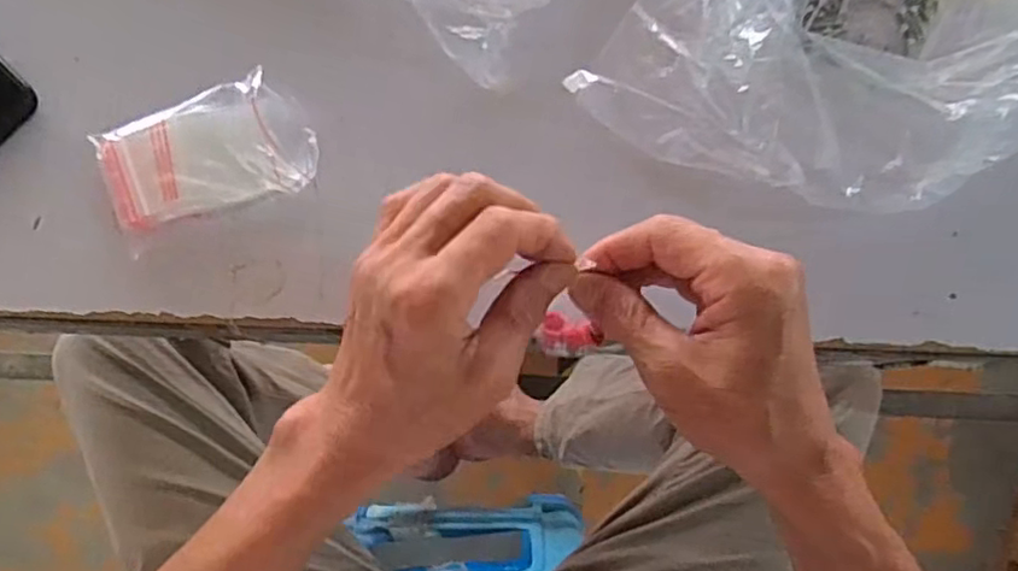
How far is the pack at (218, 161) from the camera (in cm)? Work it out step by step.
Edge pixels: (112, 212), (315, 130)
Physical size: about 11.9 cm
Size in pixels = sqrt((315 - 112)^2 + (212 - 130)^2) = 219 px
Focal length: about 730 px
Distance = focal length * physical size / size in pixels = 730 * 11.9 / 219 = 39.7 cm
